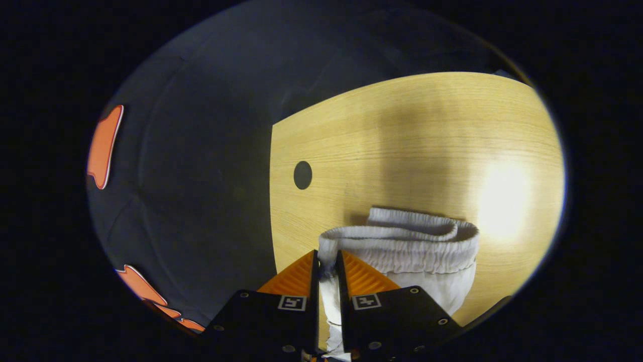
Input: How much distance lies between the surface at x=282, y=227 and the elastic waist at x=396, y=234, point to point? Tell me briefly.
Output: The distance separating the surface at x=282, y=227 and the elastic waist at x=396, y=234 is roughly 27.4 centimeters.
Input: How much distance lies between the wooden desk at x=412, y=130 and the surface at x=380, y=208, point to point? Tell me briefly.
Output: The distance separating the wooden desk at x=412, y=130 and the surface at x=380, y=208 is roughly 11.4 centimeters.
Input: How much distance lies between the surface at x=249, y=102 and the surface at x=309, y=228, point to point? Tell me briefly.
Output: The distance separating the surface at x=249, y=102 and the surface at x=309, y=228 is roughly 35.9 centimeters.
